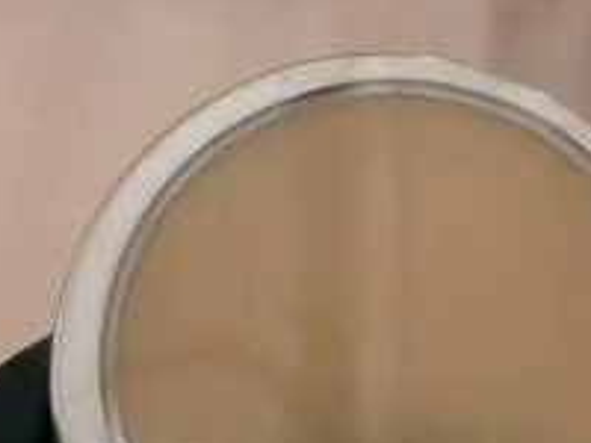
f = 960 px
In the real scene, point (42, 101) and point (512, 110) are separated by 22.4cm, point to point.
Point (412, 220) is at a depth of 8.9cm.
Between point (42, 101) and point (512, 110), the one that lies farther from the camera is point (42, 101).
Point (577, 246) has a depth from the camera of 8.9cm.
